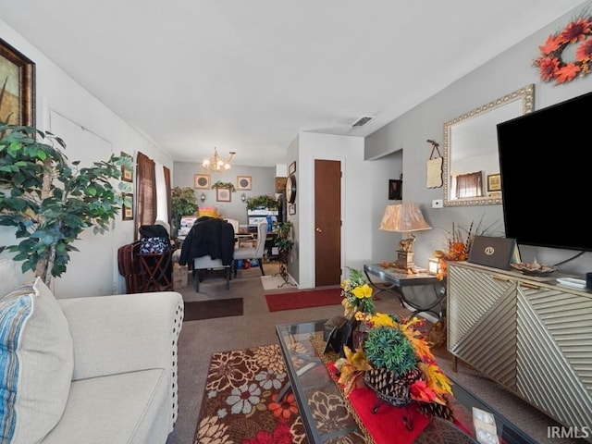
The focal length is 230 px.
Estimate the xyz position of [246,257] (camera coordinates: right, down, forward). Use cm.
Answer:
(-90, 64, 409)

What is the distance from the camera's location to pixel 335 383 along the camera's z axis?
110 centimetres

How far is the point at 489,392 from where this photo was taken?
1499mm

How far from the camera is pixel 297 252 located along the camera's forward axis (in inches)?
146

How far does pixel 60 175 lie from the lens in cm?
144

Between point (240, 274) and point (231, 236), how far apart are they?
1.31 meters

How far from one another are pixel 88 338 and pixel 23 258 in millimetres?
685

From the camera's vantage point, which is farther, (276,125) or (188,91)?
(276,125)

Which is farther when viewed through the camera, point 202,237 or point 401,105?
point 202,237

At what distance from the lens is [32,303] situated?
2.78 ft

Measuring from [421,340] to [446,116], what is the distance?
2.24 meters

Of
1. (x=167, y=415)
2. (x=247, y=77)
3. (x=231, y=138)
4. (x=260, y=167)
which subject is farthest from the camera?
(x=260, y=167)

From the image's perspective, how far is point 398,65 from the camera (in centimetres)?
193

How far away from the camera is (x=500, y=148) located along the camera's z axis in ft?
5.09

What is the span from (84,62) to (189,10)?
1.23m

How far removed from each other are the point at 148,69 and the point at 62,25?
1.77 ft

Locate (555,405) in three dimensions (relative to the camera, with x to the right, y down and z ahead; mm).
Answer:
(1287, 911, 1121)

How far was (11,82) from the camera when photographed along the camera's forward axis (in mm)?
1557

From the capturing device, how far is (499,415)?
0.86 m

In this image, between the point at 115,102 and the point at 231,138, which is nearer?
the point at 115,102

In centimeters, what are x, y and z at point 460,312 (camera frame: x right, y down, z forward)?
(119, 65, 164)

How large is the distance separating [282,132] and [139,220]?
2.58m

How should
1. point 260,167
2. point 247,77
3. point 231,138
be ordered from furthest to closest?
point 260,167 > point 231,138 > point 247,77
